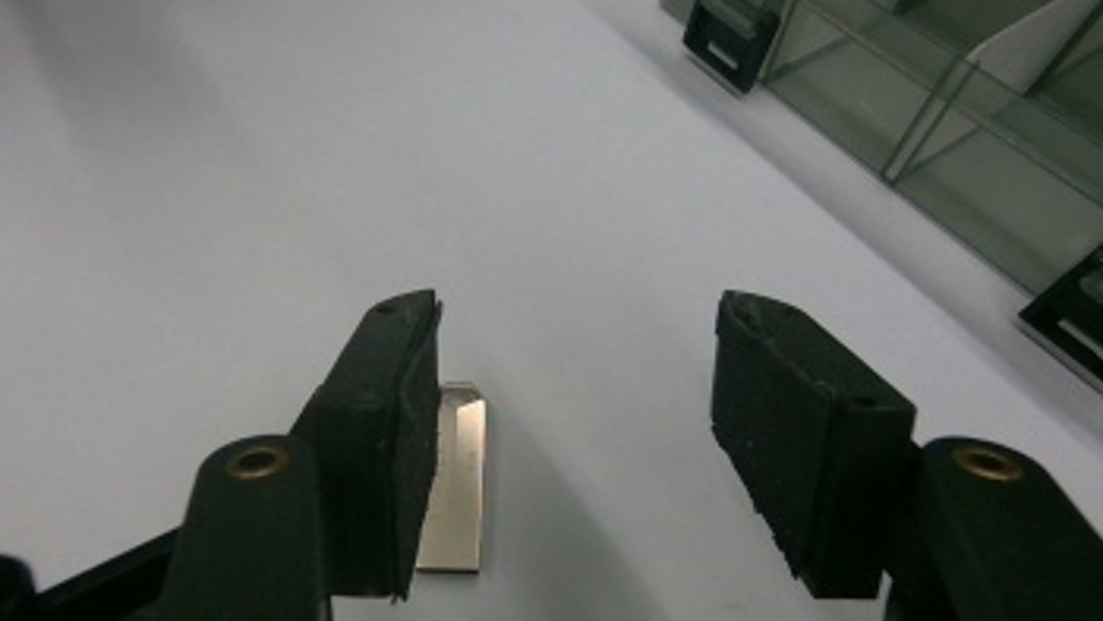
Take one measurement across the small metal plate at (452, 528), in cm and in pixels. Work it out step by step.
True size ≈ 3.8 cm
Edges: (448, 567), (461, 382)
Apparent size = √((461 - 448)² + (567 - 382)²) = 185 px
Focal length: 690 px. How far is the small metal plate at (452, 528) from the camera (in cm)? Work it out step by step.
Distance from the camera = focal length · true size / apparent size = 690 · 3.8 / 185 = 14.2 cm
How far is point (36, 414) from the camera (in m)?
0.146
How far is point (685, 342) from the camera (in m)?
0.158
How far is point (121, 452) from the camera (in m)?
0.142
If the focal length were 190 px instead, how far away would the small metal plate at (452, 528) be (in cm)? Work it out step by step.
Distance from the camera = focal length · true size / apparent size = 190 · 3.8 / 185 = 3.9 cm
